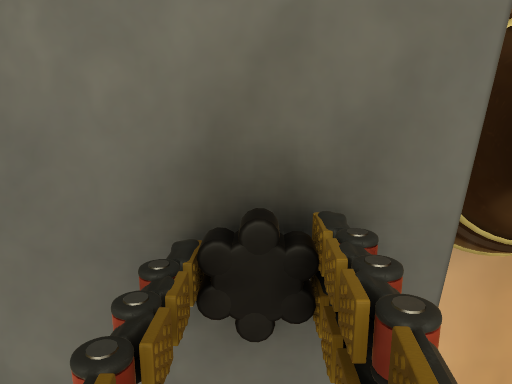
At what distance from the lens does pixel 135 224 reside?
7.78 inches

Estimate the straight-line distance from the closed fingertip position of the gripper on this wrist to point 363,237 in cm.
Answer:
4.6

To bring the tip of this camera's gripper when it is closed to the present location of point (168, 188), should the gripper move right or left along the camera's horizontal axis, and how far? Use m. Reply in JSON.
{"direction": "left", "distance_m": 0.040}

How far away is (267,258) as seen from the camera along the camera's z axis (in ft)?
0.525

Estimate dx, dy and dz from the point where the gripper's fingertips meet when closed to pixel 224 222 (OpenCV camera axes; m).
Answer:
(-0.015, -0.020, 0.031)

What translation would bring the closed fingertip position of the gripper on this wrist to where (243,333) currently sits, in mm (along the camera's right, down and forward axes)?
(-5, 21, 2)

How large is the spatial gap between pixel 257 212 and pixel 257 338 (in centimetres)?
5.0

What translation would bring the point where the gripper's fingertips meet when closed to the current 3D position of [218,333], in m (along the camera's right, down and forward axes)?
(-0.019, 0.036, 0.045)

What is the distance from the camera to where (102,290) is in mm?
206

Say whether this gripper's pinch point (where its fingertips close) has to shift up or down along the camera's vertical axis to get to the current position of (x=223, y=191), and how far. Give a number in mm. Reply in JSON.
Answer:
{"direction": "up", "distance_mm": 35}

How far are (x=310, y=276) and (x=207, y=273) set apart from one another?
3.9cm

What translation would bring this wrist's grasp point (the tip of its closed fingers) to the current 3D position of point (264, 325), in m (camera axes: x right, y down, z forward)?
(0.003, 0.018, 0.001)

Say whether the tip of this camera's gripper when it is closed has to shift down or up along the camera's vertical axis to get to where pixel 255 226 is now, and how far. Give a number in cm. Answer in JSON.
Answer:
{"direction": "up", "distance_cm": 2.2}

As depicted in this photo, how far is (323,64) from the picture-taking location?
0.180 metres

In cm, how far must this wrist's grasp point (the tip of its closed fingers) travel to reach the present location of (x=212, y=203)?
4.6

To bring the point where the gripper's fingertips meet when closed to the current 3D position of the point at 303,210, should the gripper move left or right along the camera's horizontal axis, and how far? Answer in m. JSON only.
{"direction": "right", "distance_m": 0.021}

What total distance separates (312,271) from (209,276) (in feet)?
0.139

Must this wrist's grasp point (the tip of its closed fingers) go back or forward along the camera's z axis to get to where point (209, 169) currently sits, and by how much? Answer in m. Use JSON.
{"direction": "forward", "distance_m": 0.026}

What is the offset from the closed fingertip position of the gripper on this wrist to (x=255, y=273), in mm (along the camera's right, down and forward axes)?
(-1, -3, -4)

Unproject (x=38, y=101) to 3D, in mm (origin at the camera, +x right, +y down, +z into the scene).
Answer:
(-95, -40, 185)
